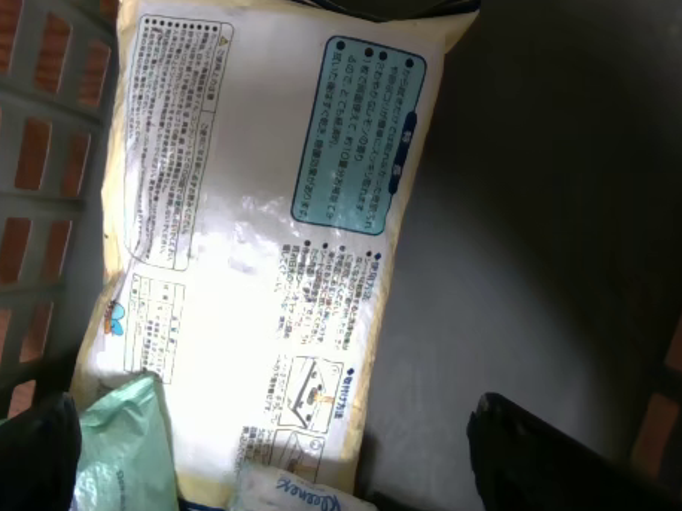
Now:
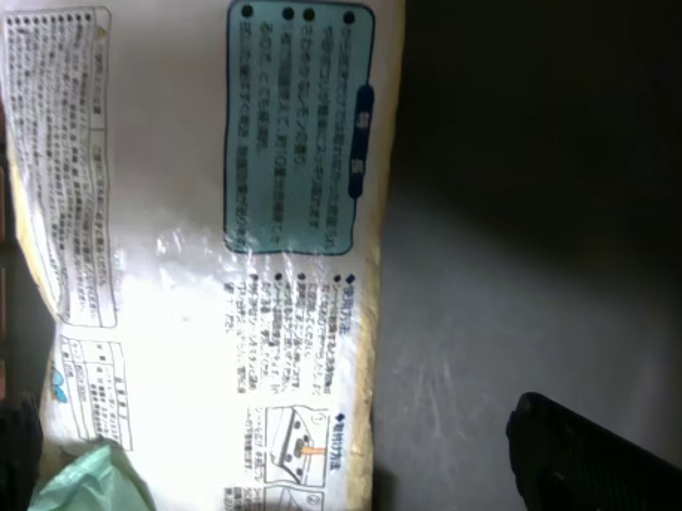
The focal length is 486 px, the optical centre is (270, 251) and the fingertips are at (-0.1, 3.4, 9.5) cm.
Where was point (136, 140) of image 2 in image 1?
[238, 124]
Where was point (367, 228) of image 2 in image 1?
[395, 218]
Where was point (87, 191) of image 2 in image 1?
[188, 157]
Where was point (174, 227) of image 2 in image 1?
[254, 194]
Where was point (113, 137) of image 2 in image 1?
[220, 119]
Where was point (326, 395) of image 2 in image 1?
[343, 350]
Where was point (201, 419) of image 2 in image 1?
[238, 360]
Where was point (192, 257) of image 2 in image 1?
[262, 220]
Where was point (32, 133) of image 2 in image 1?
[148, 107]
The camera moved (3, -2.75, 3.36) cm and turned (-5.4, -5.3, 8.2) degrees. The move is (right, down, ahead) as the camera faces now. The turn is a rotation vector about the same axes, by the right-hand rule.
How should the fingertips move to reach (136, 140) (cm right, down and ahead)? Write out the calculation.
In image 1: (238, 124)
Lens distortion: small
Corrected for the turn = (238, 124) rotated by (5.4, 5.3, -8.2) degrees = (261, 77)
Disparity in x = 261 - 136 = 125 px
Pixels from centre = 261 - 270 = -9 px
Depth = (focal length · move right - pixels from centre · move ahead) / disparity = (486 · 3 - (-9) · 3.36) / 125 = (1458 - (-30.24)) / 125 = 1488.24 / 125 = 11.9 cm
Right of the camera = (x - centre x) · depth / focal length = (136 - 270) · 11.9 / 486 = -3.3 cm
Down from the camera = (y - centre y) · depth / focal length = (140 - 251) · 11.9 / 486 = -2.7 cm
Offset = (right, down, depth) - fingertips = (-3.3, -2.7, 11.9) - (-0.1, 3.4, 9.5) = (-3.2, -6.1, 2.4) cm
Between the fingers? no
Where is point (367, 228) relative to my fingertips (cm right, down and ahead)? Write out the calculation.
In image 1: (395, 218)
Lens distortion: small
Corrected for the turn = (395, 218) rotated by (5.4, 5.3, -8.2) degrees = (436, 148)
Disparity in y = 148 - 228 = -80 px
Pixels from centre = 148 - 251 = -103 px
Depth = (focal length · move down - pixels from centre · move ahead) / disparity = (486 · (-2.75) - (-103) · 3.36) / (-80) = (-1336.5 - (-346.08)) / (-80) = -990.42 / (-80) = 12.4 cm
Right of the camera = (x - centre x) · depth / focal length = (367 - 270) · 12.4 / 486 = 2.5 cm
Down from the camera = (y - centre y) · depth / focal length = (228 - 251) · 12.4 / 486 = -0.6 cm
Offset = (right, down, depth) - fingertips = (2.5, -0.6, 12.4) - (-0.1, 3.4, 9.5) = (2.6, -4.0, 2.9) cm
Between the fingers? no
